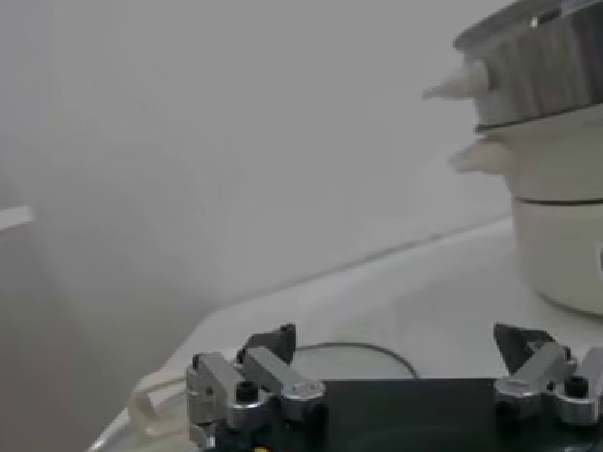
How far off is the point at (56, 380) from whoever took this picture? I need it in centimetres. 83 centimetres
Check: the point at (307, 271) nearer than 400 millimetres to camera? no
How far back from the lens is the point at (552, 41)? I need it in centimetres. 27 centimetres
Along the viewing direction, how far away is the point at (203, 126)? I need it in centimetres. 71 centimetres
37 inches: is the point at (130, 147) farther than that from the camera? no
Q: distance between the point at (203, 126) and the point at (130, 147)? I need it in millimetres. 108 millimetres
